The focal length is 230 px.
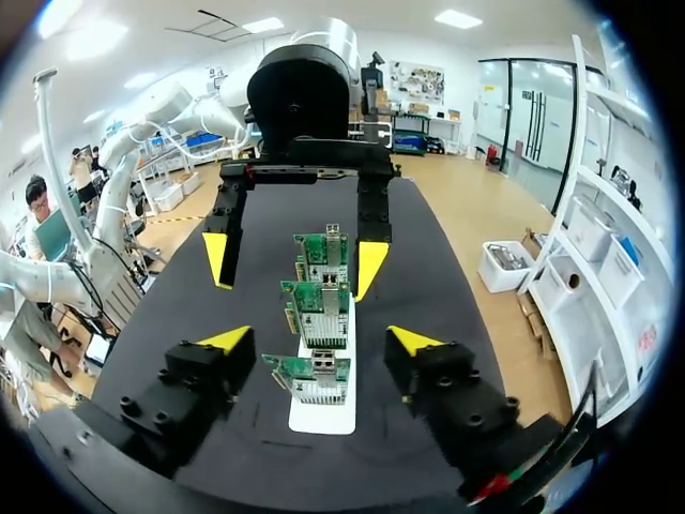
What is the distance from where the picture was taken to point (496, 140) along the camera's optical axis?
3.110 metres

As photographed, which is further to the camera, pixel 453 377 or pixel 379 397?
pixel 379 397

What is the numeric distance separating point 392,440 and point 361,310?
0.209 metres

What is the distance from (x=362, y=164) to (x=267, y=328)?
0.282 m

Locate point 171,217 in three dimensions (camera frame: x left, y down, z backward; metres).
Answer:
(2.036, -0.428, -2.373)

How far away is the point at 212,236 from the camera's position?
149 mm

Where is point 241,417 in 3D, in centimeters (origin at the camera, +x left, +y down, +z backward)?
(11.4, 21.3, -21.6)

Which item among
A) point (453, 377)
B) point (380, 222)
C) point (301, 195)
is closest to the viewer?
point (453, 377)

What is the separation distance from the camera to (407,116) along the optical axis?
3266mm

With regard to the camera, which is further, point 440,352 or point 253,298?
point 253,298

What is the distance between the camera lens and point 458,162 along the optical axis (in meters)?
3.330

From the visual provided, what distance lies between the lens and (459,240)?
5.499ft

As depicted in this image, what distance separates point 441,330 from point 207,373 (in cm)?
32.9

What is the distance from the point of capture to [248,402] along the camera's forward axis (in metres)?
0.235

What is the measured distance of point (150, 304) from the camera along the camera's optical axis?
36.6 cm

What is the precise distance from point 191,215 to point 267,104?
2748 mm

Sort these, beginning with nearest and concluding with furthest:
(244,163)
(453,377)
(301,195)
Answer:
(453,377), (244,163), (301,195)

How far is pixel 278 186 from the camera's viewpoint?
0.758 metres

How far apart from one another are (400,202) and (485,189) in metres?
2.740

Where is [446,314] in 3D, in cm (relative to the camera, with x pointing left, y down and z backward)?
(-18.7, 10.2, -32.1)

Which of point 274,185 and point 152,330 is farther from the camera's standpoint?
point 274,185

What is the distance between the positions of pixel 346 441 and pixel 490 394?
0.755 feet

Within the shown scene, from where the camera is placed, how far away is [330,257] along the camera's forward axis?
0.278 m
